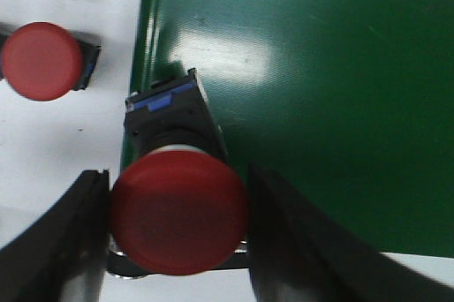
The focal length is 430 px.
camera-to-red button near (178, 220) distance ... 11.1 centimetres
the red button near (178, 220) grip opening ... 3.5 centimetres
